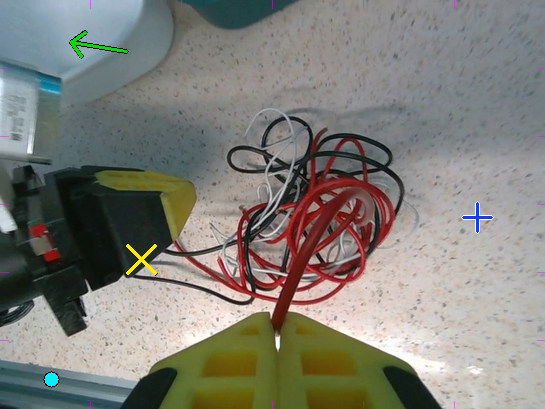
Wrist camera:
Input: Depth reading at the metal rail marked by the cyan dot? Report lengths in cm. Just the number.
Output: 33.9
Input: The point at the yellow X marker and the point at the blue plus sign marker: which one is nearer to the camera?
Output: point at the yellow X marker
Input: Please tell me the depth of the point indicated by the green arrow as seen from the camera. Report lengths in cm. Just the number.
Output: 33.1
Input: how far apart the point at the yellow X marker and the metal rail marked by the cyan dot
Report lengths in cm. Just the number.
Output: 24.5
